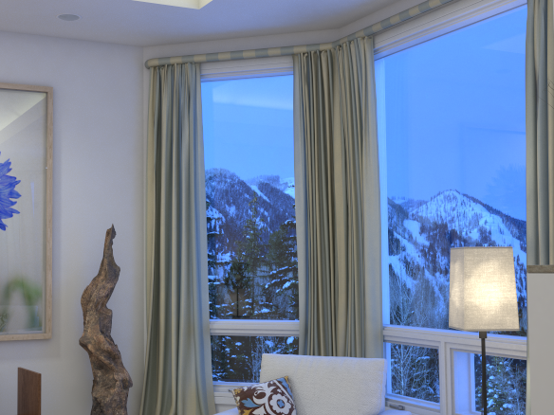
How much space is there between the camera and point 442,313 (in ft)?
13.7

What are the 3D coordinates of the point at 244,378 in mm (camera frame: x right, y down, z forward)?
(-192, 997, 4888)

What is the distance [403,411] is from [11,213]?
7.85ft

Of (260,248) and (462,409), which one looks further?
(260,248)

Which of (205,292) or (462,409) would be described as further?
(205,292)

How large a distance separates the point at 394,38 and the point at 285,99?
85cm

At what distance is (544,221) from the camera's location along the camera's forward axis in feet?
11.2

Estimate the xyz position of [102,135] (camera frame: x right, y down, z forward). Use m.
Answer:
(-1.05, -0.43, 4.99)

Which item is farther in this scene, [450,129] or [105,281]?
[105,281]

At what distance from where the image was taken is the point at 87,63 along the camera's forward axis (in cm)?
497

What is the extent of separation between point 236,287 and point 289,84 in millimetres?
1246

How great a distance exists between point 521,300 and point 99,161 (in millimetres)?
2545

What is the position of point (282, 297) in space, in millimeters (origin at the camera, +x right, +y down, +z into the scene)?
(29, 530, 4925)

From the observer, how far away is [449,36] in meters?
4.18

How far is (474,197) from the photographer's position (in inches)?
157

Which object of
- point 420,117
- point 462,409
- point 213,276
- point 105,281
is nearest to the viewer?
point 462,409

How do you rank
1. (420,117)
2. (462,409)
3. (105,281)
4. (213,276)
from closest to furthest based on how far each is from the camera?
(462,409), (420,117), (105,281), (213,276)

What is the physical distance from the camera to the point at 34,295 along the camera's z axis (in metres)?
4.71

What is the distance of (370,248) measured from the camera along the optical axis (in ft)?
14.7

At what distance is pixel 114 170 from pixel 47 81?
0.65 meters

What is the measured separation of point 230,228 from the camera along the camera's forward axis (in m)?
5.03

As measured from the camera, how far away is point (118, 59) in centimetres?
507

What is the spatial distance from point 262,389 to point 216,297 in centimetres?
117
